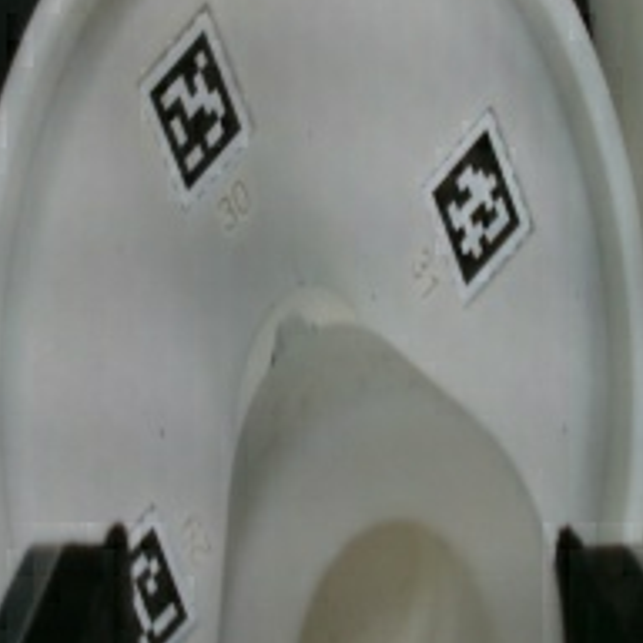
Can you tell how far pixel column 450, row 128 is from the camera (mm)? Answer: roughly 164 millimeters
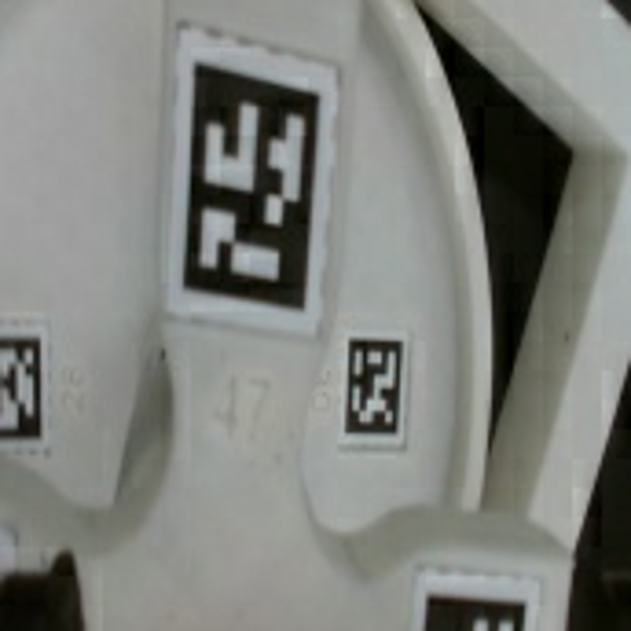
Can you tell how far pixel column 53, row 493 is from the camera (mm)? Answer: roughly 94 millimeters
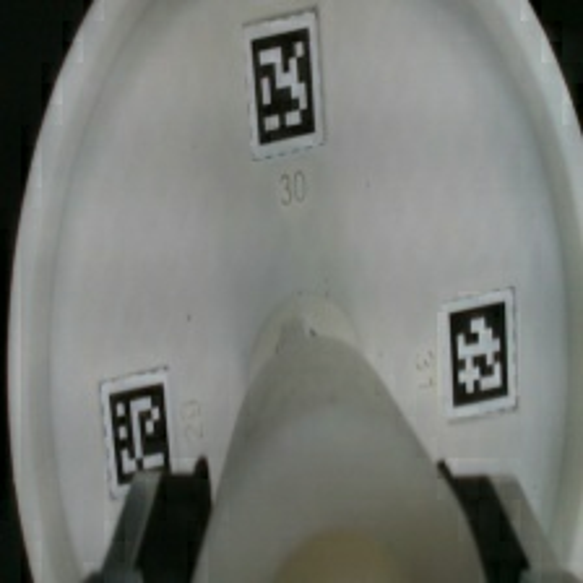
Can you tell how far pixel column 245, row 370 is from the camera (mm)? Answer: roughly 151 millimeters
